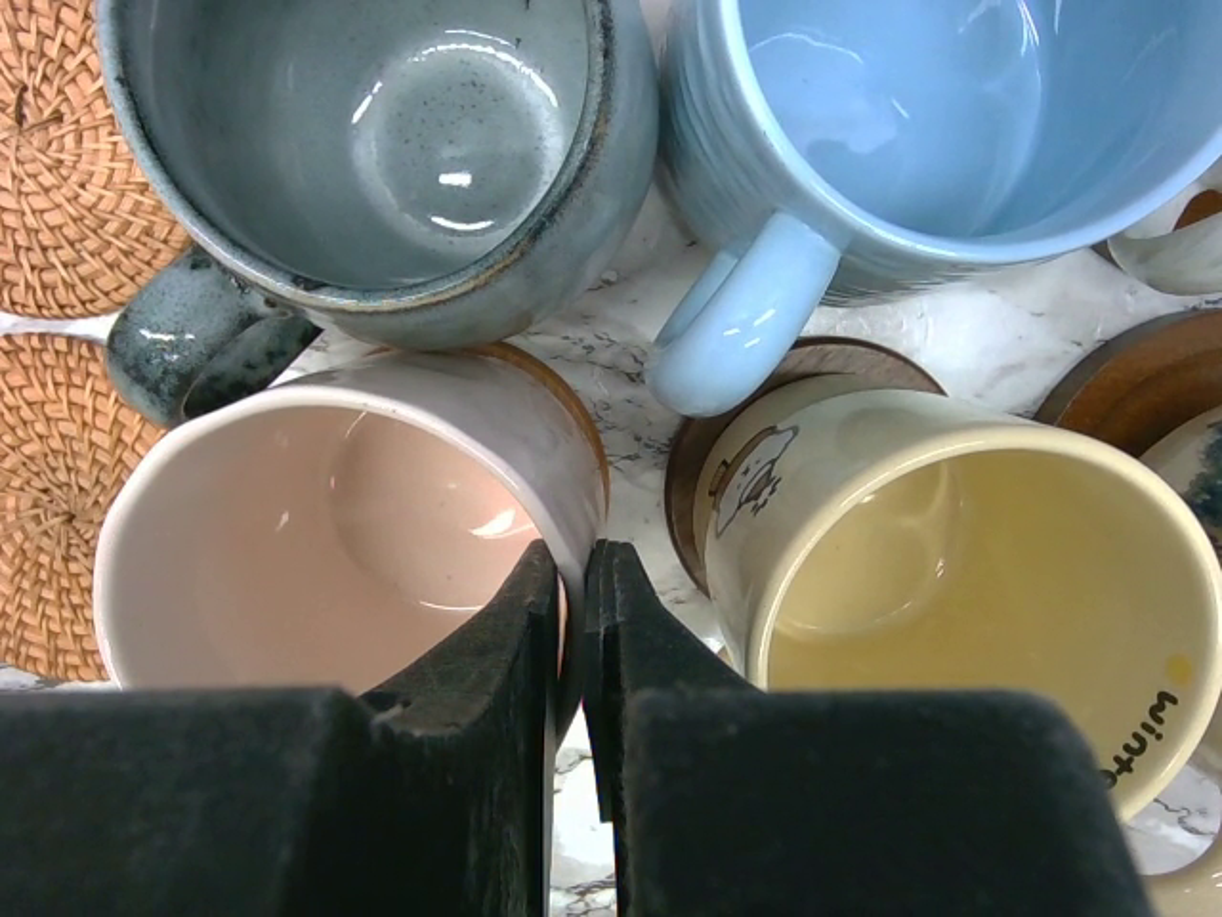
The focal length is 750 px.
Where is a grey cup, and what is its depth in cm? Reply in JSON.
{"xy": [405, 172], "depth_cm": 19.7}
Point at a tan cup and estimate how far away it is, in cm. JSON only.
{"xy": [898, 539], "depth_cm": 21.3}
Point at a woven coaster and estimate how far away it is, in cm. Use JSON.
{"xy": [86, 230], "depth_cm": 20.5}
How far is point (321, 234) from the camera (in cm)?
17.6
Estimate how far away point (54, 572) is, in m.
0.225
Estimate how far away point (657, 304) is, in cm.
21.3
